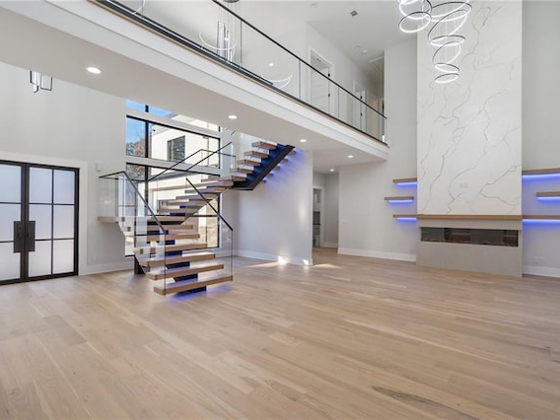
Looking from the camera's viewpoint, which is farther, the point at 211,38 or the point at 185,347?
the point at 211,38

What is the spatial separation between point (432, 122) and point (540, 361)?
21.5 feet

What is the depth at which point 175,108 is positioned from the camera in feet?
16.3

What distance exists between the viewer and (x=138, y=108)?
7766 millimetres

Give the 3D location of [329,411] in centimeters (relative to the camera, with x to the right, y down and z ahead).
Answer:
(35, 140, 207)

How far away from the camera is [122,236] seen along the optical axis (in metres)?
7.25

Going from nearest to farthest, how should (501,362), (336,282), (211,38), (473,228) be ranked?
(501,362)
(336,282)
(473,228)
(211,38)

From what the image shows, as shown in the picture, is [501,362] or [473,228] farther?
[473,228]

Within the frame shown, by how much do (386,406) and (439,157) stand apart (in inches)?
284

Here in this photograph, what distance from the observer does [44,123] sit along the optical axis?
6085 millimetres

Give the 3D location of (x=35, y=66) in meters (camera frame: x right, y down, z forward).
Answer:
(-2.97, -1.74, 3.50)

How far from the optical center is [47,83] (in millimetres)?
5926

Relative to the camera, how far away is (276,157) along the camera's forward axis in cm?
823

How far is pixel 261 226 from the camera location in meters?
9.28

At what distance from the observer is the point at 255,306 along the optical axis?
4.44m

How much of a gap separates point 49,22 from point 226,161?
6.59 meters

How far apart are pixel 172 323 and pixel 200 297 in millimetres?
1215

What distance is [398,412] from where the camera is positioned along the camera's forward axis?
6.79 ft

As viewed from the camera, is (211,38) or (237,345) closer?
(237,345)

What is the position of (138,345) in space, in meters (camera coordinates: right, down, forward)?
(-1.49, 1.42, 3.06)

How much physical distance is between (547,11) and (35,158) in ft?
38.7

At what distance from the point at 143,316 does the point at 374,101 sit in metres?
11.4

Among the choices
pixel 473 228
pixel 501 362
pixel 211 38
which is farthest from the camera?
pixel 211 38
